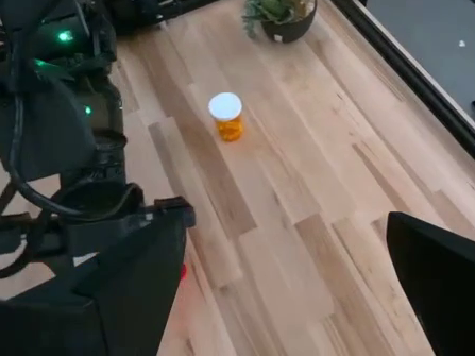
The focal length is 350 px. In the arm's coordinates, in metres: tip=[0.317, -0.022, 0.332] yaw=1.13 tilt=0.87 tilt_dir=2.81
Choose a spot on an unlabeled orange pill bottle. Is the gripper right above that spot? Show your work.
Unlabeled orange pill bottle: pixel (225, 106)
Where the gripper would land: (302, 321)
Error right in the picture ≈ -0.090 m
Error up in the picture ≈ 0.266 m
Picture right, in the arm's axes = (cos(yaw), sin(yaw)) = (cos(1.13), sin(1.13)) = (0.427, 0.904)
Picture up, in the arm's axes = (-sin(yaw), cos(yaw)) = (-0.904, 0.427)
Move = error right · picture right + error up · picture up = -0.090 · (0.427, 0.904) + 0.266 · (-0.904, 0.427) = (-0.279, 0.032) m
Target = tip + move = (0.317, -0.022) + (-0.279, 0.032) = (0.038, 0.010) m
Distance to move = √((-0.279)² + 0.032²) = 0.281 m
Lined up (within 0.02 m)? 0.281 ≥ 0.02, so no
